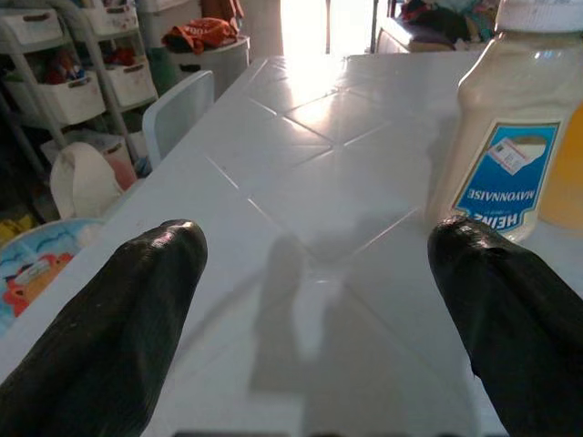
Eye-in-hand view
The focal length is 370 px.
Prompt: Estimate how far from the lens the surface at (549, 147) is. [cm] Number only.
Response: 18.6

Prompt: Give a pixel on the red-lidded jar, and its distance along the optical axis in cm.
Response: no red-lidded jar in this image

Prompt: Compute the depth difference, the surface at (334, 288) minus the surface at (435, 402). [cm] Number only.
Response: 5.6

